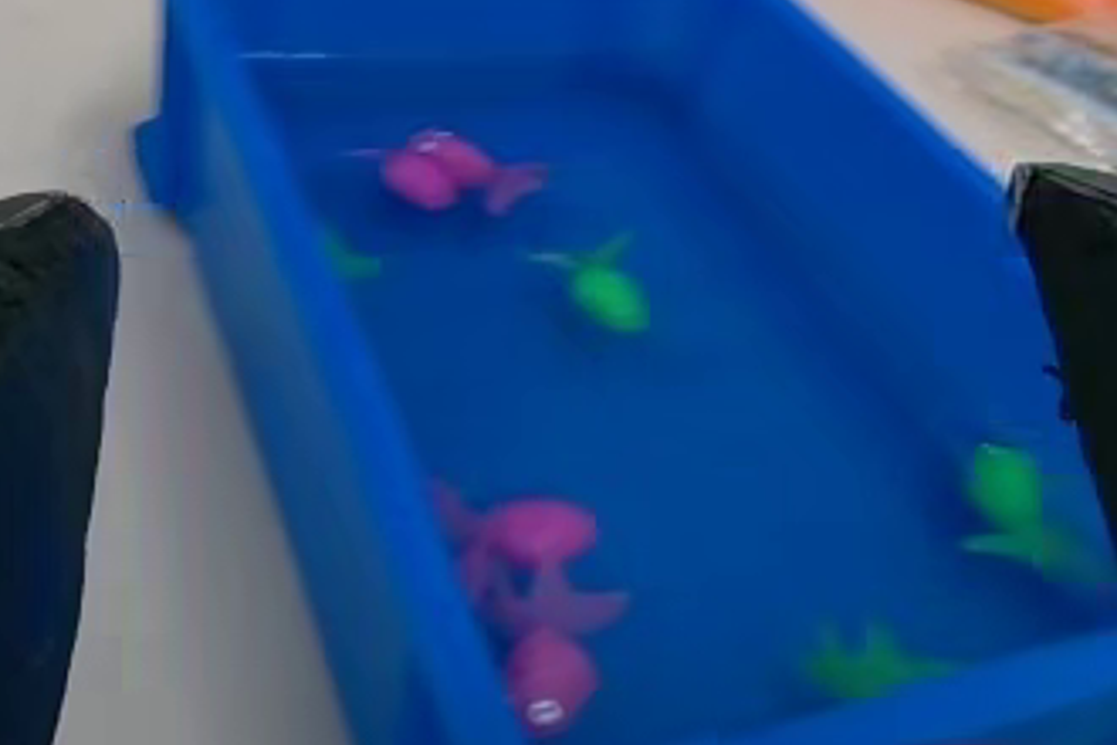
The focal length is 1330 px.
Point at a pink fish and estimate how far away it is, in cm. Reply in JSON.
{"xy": [550, 675], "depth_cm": 24.6}
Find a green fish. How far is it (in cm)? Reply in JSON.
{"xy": [881, 651], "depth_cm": 27.3}
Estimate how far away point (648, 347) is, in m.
0.349
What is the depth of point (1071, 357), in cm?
9.3
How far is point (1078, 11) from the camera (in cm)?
61.5
